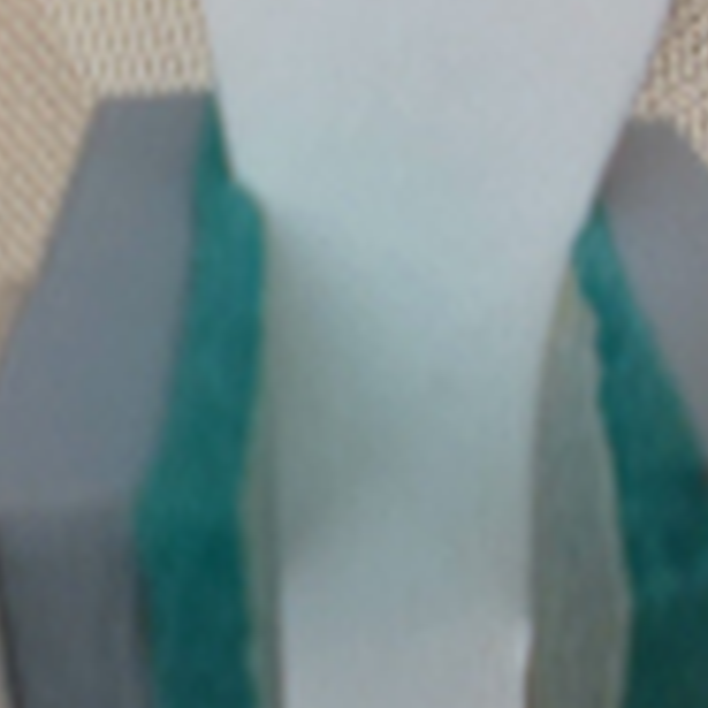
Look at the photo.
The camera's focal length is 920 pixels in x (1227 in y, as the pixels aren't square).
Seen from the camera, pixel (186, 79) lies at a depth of 15.4 cm.
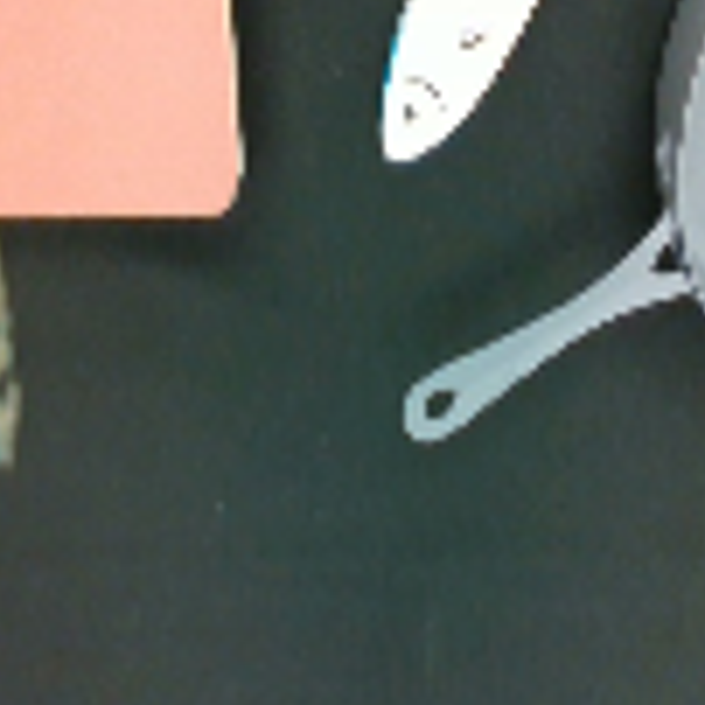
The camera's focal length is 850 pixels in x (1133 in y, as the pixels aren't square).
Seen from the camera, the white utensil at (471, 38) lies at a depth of 28.1 cm.
